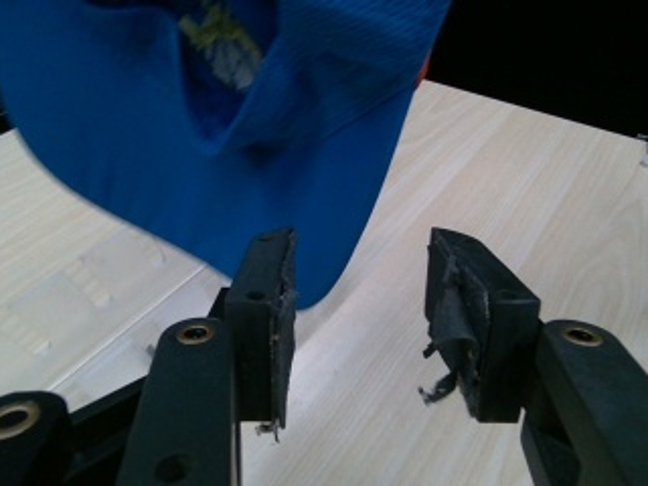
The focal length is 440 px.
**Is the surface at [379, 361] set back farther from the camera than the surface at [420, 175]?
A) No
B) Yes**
A) No

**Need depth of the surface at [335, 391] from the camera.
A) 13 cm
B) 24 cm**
B) 24 cm

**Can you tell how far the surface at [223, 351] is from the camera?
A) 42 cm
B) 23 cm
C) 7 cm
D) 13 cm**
C) 7 cm

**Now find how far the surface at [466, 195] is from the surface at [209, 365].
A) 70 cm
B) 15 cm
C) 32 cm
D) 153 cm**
C) 32 cm

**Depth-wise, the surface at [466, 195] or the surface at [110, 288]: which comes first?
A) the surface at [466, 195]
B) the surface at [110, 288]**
B) the surface at [110, 288]

